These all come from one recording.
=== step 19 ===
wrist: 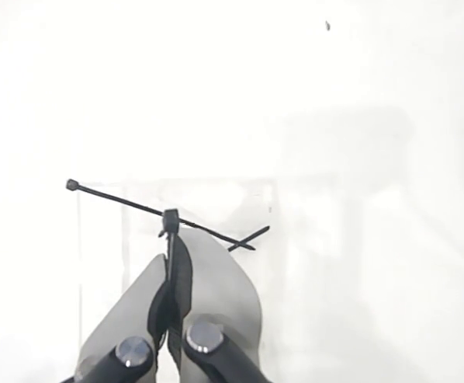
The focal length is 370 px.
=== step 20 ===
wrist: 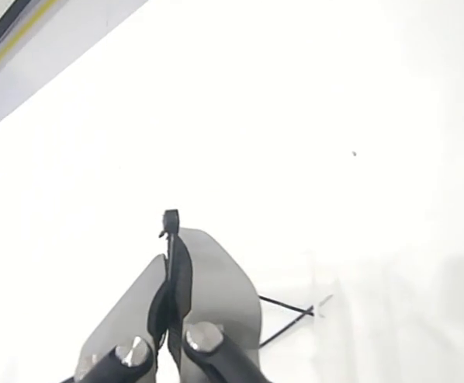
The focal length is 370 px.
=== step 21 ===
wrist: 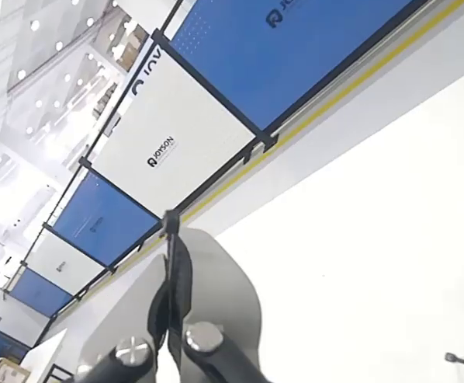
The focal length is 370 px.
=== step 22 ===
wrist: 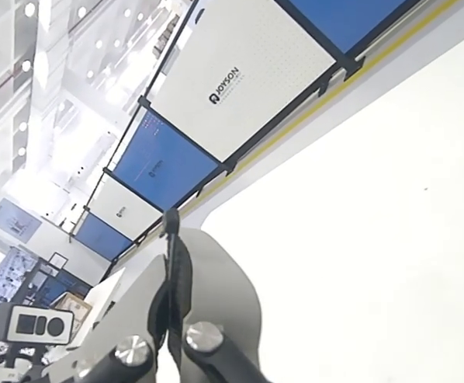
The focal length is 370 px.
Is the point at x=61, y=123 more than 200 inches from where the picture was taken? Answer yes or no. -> yes
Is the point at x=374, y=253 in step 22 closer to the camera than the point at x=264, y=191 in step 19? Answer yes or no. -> no
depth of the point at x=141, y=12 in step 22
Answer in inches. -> about 319.7 inches
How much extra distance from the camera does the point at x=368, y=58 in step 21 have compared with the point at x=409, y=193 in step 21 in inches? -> about 78.7 inches
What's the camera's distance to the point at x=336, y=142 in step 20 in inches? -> about 10.4 inches
